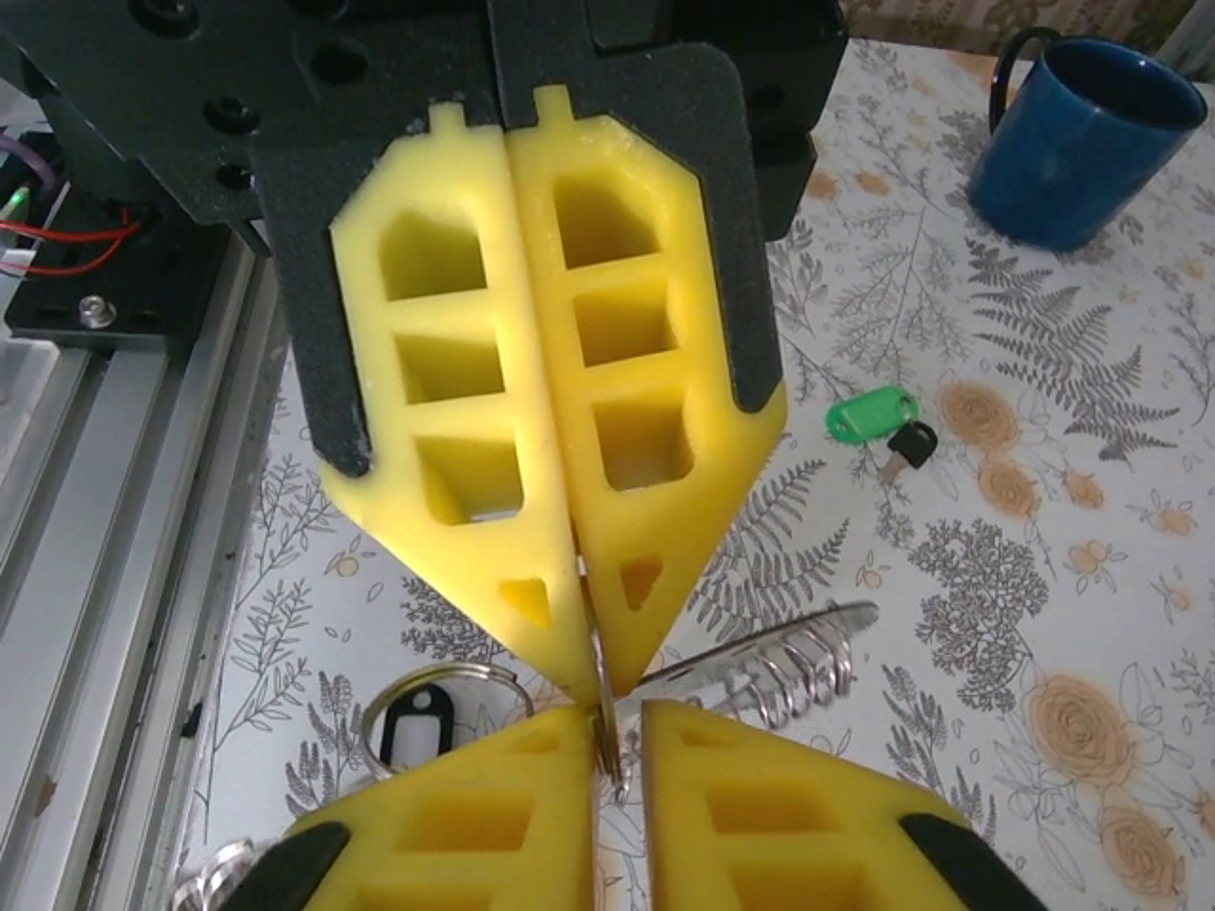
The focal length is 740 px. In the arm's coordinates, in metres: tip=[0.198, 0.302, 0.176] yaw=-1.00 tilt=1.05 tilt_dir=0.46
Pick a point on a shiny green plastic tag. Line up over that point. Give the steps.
Shiny green plastic tag: pixel (870, 414)
Going straight down, the gripper lands at: (524, 872)
Error right in the picture ≈ 0.148 m
Error up in the picture ≈ 0.184 m
Picture right, in the arm's axes = (cos(yaw), sin(yaw)) = (cos(-1.00), sin(-1.00)) = (0.540, -0.841)
Picture up, in the arm's axes = (-sin(yaw), cos(yaw)) = (0.841, 0.540)
Move = error right × picture right + error up × picture up = 0.148 × (0.540, -0.841) + 0.184 × (0.841, 0.540) = (0.235, -0.025) m
Goal = tip + move = (0.198, 0.302) + (0.235, -0.025) = (0.433, 0.277) m
Length of the move = √(0.235² + (-0.025)²) = 0.236 m
Lined up already (within 0.02 m)? 0.236 ≥ 0.02, so no
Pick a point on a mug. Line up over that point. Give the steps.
Mug: pixel (1073, 143)
Going straight down, the gripper lands at: (524, 872)
Error right in the picture ≈ 0.264 m
Error up in the picture ≈ 0.327 m
Picture right, in the arm's axes = (cos(yaw), sin(yaw)) = (cos(-1.00), sin(-1.00)) = (0.540, -0.841)
Picture up, in the arm's axes = (-sin(yaw), cos(yaw)) = (0.841, 0.540)
Move = error right × picture right + error up × picture up = 0.264 × (0.540, -0.841) + 0.327 × (0.841, 0.540) = (0.418, -0.045) m
Goal = tip + move = (0.198, 0.302) + (0.418, -0.045) = (0.616, 0.257) m
Length of the move = √(0.418² + (-0.045)²) = 0.420 m
Lined up already (within 0.02 m)? 0.420 ≥ 0.02, so no
